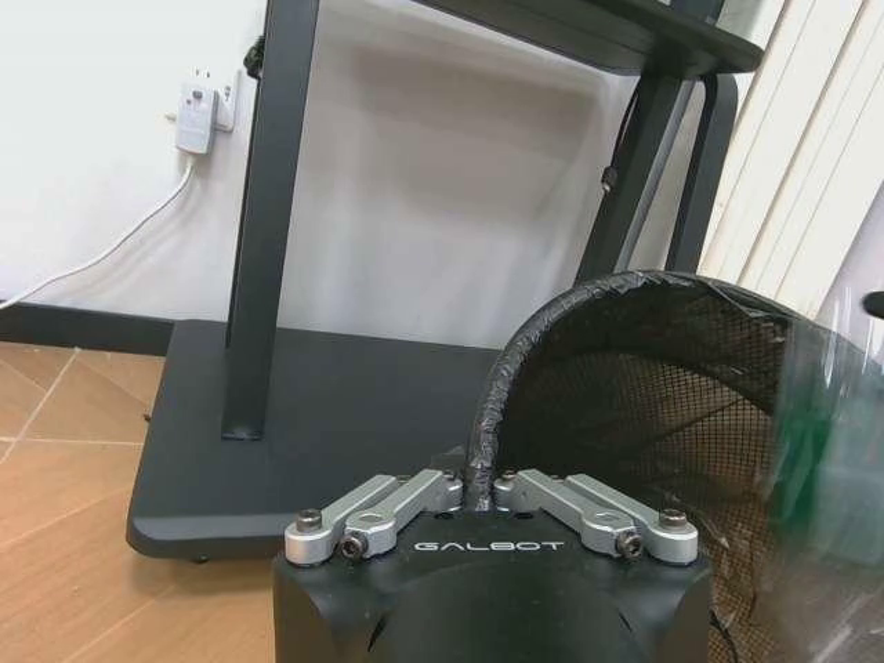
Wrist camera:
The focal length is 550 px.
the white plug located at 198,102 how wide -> 48 mm
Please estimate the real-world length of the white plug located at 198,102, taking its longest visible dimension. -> 84 mm
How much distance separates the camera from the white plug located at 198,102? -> 687 mm
